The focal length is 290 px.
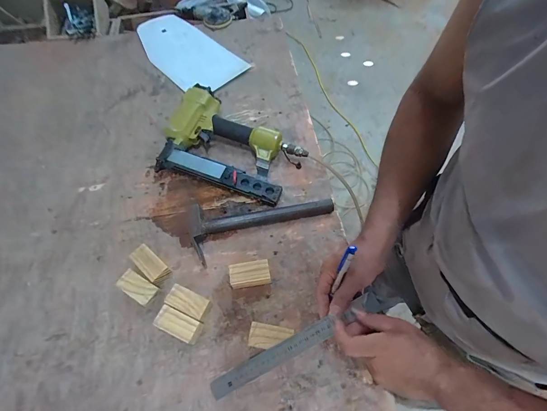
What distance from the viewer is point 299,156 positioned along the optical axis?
656 millimetres

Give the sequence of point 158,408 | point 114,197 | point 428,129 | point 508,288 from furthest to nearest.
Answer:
point 114,197
point 158,408
point 428,129
point 508,288

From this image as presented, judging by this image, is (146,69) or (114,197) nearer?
(114,197)

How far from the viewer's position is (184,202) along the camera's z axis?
0.624m

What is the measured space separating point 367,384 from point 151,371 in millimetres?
353

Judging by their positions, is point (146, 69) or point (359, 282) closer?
point (359, 282)

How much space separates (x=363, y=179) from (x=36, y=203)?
1353 millimetres

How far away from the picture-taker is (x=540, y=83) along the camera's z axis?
184mm

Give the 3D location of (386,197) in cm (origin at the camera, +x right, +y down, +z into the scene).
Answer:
(16.0, -1.1, 41.0)

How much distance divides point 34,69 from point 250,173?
687 millimetres

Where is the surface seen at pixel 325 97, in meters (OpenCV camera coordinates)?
(0.323, -0.676, 1.802)

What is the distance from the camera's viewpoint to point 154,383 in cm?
46.7

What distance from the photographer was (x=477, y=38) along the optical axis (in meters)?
0.231

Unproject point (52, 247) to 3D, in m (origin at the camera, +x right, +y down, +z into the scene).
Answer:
(-0.441, 0.084, 0.575)

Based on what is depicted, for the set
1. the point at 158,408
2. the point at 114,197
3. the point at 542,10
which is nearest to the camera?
the point at 542,10

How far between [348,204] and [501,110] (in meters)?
1.234

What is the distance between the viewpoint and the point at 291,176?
25.72 inches

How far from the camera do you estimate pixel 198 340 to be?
500mm

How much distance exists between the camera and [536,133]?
0.632 feet

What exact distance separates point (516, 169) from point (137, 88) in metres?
0.852

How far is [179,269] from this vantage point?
0.555m

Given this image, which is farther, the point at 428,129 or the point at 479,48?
the point at 428,129

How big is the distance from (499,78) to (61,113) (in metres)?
0.884
